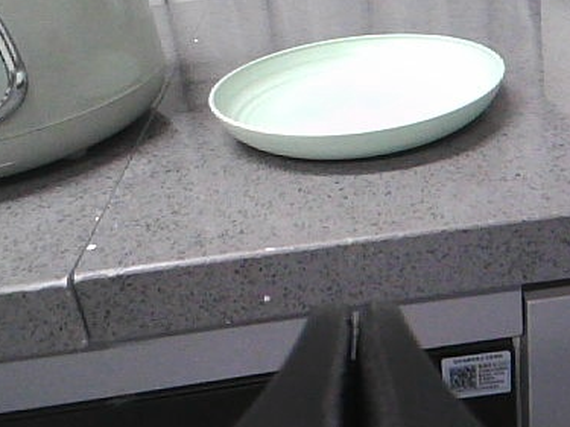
Operator: How far does the camera sit from point (555, 233)?
Robot: 37.0 centimetres
Operator: How far does the camera sit from the green plate @ (359, 96)?
Robot: 53.4 centimetres
Operator: How far does the camera sit from point (110, 193)?
Robot: 46.7 centimetres
Operator: How far does the camera sit from point (525, 142)?
Robot: 44.1 centimetres
Operator: How far does the camera sit from point (58, 104)?
Robot: 46.9 centimetres
